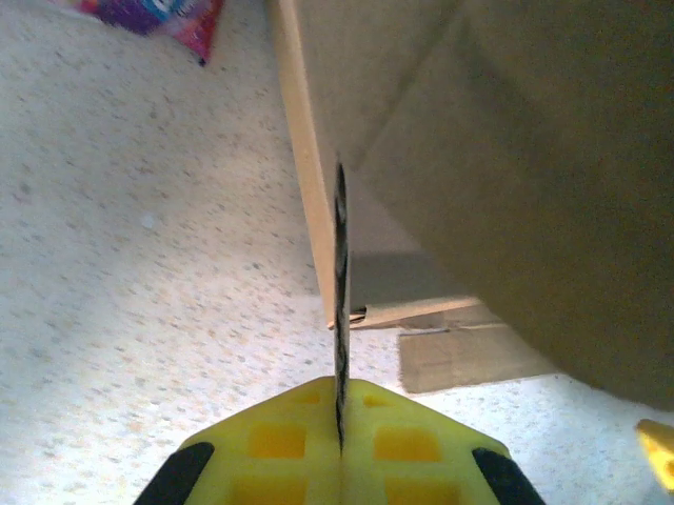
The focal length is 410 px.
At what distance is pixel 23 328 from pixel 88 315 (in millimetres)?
30

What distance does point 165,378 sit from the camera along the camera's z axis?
238mm

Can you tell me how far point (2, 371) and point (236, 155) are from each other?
180mm

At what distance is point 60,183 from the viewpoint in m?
0.232

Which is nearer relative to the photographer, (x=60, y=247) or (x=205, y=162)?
(x=60, y=247)

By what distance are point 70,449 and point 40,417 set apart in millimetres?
23

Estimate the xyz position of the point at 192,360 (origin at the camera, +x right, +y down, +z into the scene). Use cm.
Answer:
(-8.7, 6.5, 24.7)

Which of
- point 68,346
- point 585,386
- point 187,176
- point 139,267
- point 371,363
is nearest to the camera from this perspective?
point 68,346

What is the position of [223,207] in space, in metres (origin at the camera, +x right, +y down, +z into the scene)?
(-0.075, -0.029, 0.273)

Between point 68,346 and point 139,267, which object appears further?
point 139,267

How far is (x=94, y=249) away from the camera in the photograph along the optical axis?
0.767 feet

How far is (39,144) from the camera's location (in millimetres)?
231

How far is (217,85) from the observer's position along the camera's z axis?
287 mm

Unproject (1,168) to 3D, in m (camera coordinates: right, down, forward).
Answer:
(-0.183, -0.045, 0.221)

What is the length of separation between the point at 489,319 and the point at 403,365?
0.327ft

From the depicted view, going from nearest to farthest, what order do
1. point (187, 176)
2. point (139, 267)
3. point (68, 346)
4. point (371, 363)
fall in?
point (68, 346)
point (139, 267)
point (187, 176)
point (371, 363)

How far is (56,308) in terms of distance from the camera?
0.221 meters

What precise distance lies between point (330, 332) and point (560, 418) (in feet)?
0.815

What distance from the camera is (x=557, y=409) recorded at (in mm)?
377

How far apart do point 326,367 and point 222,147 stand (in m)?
0.168

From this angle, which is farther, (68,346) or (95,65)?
(95,65)

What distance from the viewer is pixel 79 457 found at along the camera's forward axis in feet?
0.699

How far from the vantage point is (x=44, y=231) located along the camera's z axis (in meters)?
0.225
